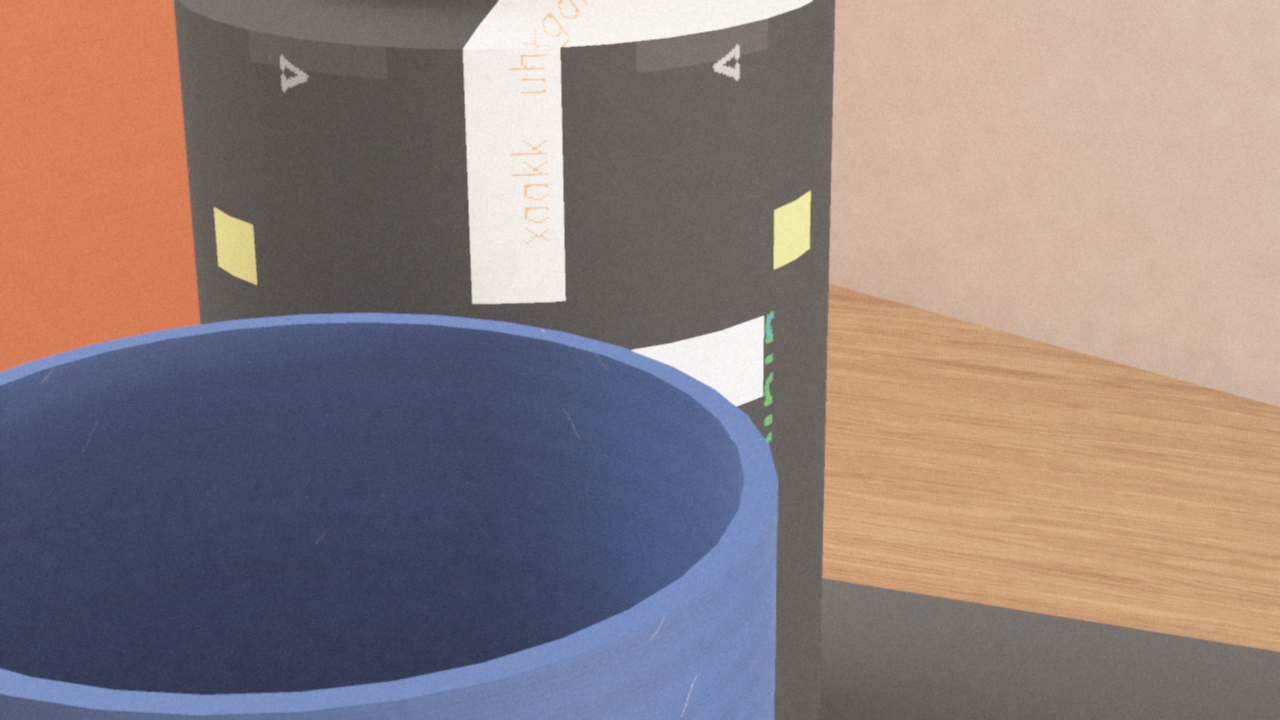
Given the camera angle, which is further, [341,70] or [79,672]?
[341,70]

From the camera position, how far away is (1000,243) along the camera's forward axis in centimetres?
435.6

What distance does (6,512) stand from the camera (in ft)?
0.768

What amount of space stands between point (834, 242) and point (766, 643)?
175.63 inches

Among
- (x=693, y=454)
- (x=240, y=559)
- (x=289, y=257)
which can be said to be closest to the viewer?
(x=693, y=454)

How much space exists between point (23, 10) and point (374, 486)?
3.798 metres

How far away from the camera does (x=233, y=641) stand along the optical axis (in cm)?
25.7

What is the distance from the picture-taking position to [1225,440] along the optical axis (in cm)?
390.0

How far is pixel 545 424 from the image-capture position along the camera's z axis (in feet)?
0.802

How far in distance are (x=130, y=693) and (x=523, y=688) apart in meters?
0.030

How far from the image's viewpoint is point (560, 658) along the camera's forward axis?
17.6cm

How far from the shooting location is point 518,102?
0.271 metres

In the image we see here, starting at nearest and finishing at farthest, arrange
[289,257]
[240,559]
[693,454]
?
[693,454], [240,559], [289,257]

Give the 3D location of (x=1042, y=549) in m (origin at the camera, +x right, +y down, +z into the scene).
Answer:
(0.620, 0.292, 3.508)

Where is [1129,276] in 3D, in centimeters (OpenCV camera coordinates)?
(89.8, -15.3, 417.8)

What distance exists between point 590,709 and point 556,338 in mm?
70

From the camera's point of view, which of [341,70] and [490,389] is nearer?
[490,389]

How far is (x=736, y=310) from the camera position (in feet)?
0.960

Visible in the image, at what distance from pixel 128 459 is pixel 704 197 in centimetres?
8.0

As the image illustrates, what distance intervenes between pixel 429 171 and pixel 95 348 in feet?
0.169

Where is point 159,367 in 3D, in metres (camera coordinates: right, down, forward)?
(-0.051, 0.001, 0.243)

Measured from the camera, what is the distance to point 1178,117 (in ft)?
13.184

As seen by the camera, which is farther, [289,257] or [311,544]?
[289,257]
